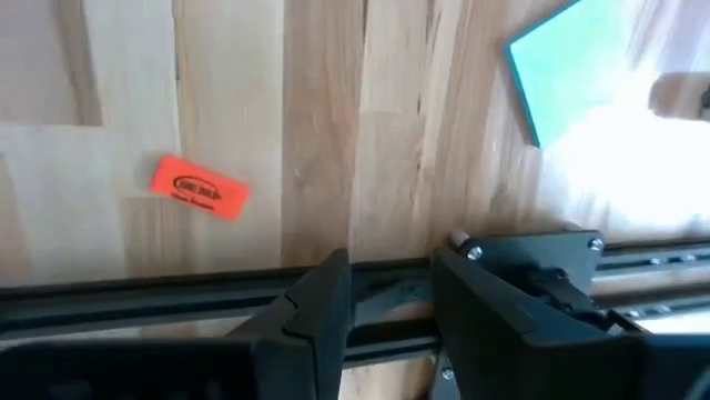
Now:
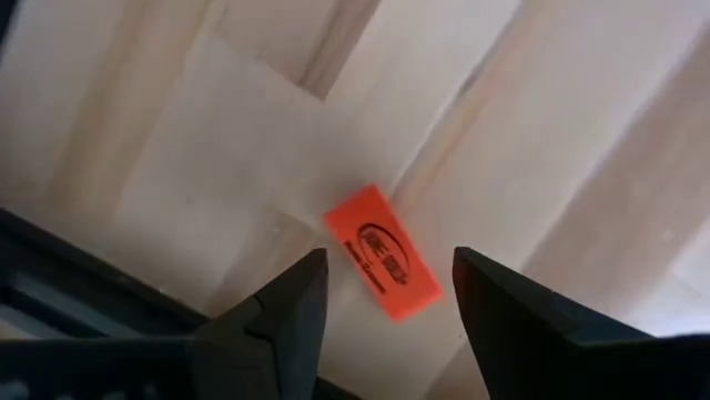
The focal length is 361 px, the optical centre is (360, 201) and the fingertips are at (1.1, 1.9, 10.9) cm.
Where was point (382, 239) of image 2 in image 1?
[189, 182]
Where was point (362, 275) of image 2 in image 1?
[194, 206]
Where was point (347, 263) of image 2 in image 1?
[186, 205]
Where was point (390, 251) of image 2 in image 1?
[198, 185]
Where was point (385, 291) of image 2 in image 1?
[213, 208]
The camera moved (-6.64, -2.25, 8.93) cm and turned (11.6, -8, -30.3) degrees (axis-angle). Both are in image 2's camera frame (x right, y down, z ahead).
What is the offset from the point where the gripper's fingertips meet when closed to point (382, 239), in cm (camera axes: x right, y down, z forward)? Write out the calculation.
In image 1: (189, 182)
Lens distortion: small
Corrected for the turn = (189, 182) rotated by (-11.6, 8, 30.3) degrees = (259, 185)
Parallax in x = 259 - 382 = -123 px
Pixels from centre = 259 - 360 = -101 px
Depth = (focal length × move right - pixels from centre × move ahead) / parallax = (361 × (-6.64) - (-101) × 8.93) / (-123) = (-2397.04 - (-901.93)) / (-123) = -1495.11 / (-123) = 12.2 cm
Right of the camera = (x - centre x) × depth / focal length = (382 - 360) × 12.2 / 361 = 0.7 cm
Down from the camera = (y - centre y) × depth / focal length = (239 - 201) × 12.2 / 361 = 1.3 cm
From the fingertips = (right, down, depth) - fingertips = (0.7, 1.3, 12.2) - (1.1, 1.9, 10.9) = (-0.4, -0.6, 1.3) cm
Between the fingers? maybe
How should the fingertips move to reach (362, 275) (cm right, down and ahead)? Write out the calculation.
In image 1: (194, 206)
Lens distortion: small
Corrected for the turn = (194, 206) rotated by (-11.6, 8, 30.3) degrees = (250, 206)
Parallax in x = 250 - 362 = -112 px
Pixels from centre = 250 - 360 = -110 px
Depth = (focal length × move right - pixels from centre × move ahead) / parallax = (361 × (-6.64) - (-110) × 8.93) / (-112) = (-2397.04 - (-982.3)) / (-112) = -1414.74 / (-112) = 12.6 cm
Right of the camera = (x - centre x) × depth / focal length = (362 - 360) × 12.6 / 361 = 0.1 cm
Down from the camera = (y - centre y) × depth / focal length = (275 - 201) × 12.6 / 361 = 2.6 cm
From the fingertips = (right, down, depth) - fingertips = (0.1, 2.6, 12.6) - (1.1, 1.9, 10.9) = (-1.0, 0.7, 1.7) cm
Between the fingers? maybe
